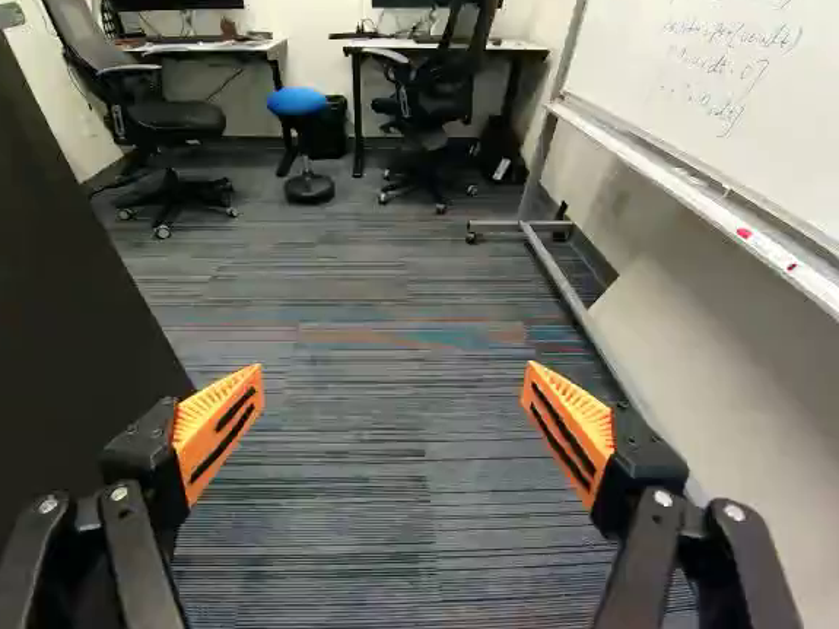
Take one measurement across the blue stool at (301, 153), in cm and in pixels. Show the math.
Real size: about 62.6 cm
Edge pixels: (296, 88), (306, 203)
Apparent size = sqrt((306 - 296)^2 + (203 - 88)^2) = 115 px
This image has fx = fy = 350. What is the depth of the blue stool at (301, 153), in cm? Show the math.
Distance from the camera = focal length * real size / apparent size = 350 * 62.6 / 115 = 190.5 cm
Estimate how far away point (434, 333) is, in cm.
137.0
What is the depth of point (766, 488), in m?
0.727
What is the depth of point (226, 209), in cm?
206.3
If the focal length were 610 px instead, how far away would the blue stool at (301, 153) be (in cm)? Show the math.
Distance from the camera = focal length * real size / apparent size = 610 * 62.6 / 115 = 332.1 cm
